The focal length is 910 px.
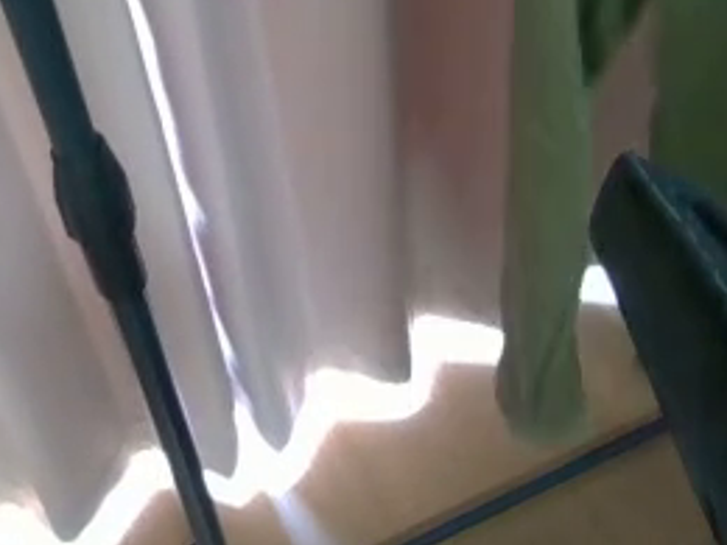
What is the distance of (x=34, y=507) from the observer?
3.217ft

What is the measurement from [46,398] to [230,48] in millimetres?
409

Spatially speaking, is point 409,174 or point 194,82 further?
point 409,174

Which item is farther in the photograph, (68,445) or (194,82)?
(68,445)

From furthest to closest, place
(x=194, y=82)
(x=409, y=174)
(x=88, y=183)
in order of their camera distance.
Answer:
1. (x=409, y=174)
2. (x=194, y=82)
3. (x=88, y=183)

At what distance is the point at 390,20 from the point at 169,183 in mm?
223

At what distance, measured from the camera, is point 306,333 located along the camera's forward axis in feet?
3.23

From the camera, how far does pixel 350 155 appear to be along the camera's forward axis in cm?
83.2

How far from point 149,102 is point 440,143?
33.8 cm

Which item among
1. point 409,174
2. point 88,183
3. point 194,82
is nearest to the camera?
point 88,183

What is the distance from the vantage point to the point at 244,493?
1119mm

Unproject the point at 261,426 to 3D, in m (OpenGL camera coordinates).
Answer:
(-0.120, -0.176, -1.045)

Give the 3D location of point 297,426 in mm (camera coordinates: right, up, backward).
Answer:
(-83, -184, -1105)

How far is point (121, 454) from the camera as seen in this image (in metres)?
1.00

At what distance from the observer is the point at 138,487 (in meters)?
1.07

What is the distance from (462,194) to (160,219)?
14.23 inches

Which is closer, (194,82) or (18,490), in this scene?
(194,82)

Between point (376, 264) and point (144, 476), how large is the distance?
38.2 cm

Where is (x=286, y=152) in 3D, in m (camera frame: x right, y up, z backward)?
(-0.069, 0.105, -0.786)

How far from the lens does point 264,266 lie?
86.3cm

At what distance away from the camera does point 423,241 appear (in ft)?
3.35

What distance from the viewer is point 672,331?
171 mm

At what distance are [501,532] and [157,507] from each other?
0.41 metres
